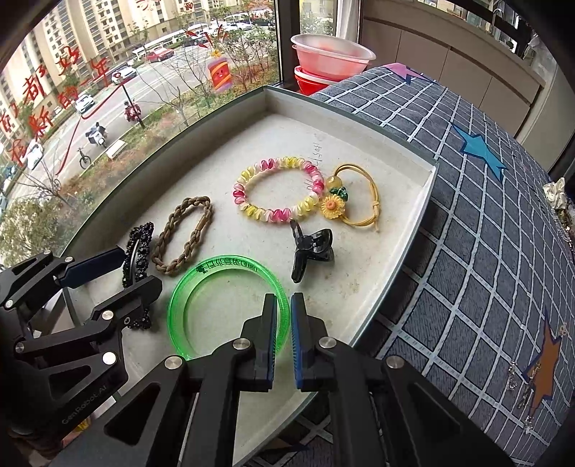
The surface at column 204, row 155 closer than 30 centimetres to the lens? yes
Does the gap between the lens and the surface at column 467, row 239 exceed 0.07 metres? yes
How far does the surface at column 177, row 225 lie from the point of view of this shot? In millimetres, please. The depth is 164 millimetres.
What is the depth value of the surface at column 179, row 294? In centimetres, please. Estimated at 13.3 centimetres.
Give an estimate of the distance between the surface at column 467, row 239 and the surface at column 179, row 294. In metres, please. Looks like 0.247 metres.
